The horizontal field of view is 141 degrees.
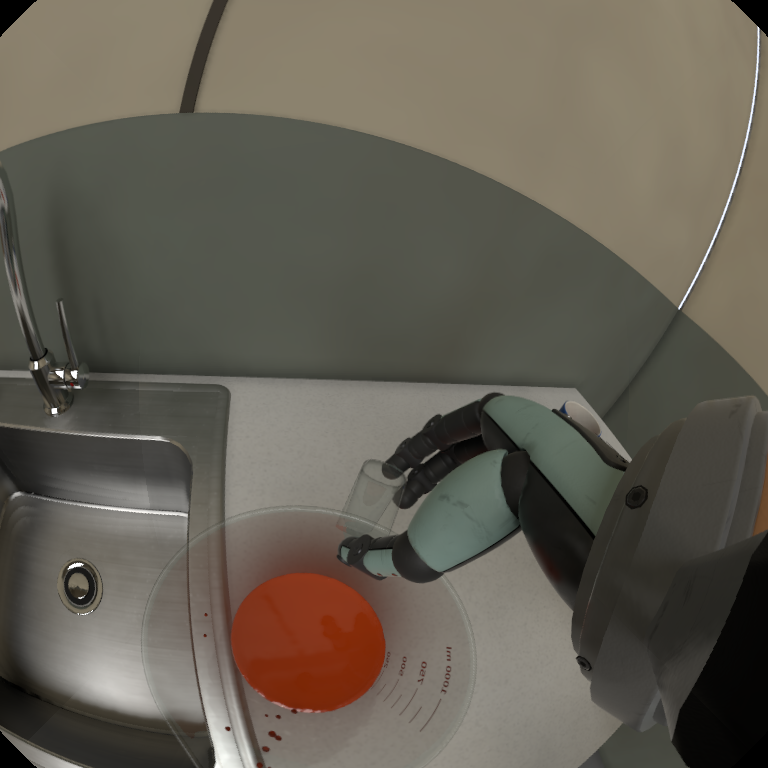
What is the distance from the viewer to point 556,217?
37.1cm

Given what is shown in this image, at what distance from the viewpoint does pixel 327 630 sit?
0.16 m

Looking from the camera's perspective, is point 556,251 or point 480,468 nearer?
point 480,468

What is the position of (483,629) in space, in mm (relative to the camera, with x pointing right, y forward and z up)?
(101, 237, -249)

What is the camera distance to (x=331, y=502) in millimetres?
316

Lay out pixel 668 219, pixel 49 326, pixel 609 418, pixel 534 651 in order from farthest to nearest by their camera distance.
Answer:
pixel 609 418 → pixel 668 219 → pixel 49 326 → pixel 534 651

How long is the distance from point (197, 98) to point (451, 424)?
1.207 ft

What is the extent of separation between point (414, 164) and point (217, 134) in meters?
0.21

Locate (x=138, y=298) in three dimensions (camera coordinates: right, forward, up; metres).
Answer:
(-0.302, 0.290, 0.105)

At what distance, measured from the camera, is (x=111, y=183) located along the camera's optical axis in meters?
0.19

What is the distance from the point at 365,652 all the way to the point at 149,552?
0.38 meters

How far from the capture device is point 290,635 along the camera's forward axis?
0.485ft

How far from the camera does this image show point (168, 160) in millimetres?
206

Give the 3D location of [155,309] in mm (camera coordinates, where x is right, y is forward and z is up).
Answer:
(-285, 309, 93)

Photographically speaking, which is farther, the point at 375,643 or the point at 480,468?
the point at 375,643

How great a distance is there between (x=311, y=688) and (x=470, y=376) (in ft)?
1.70

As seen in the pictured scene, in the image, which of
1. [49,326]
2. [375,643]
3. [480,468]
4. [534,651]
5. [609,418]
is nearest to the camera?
[480,468]

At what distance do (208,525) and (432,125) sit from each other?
479mm

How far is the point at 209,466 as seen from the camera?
0.973 feet

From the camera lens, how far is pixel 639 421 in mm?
786

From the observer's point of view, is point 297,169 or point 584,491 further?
point 297,169

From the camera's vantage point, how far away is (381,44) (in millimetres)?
181

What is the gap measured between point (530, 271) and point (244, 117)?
1.437ft
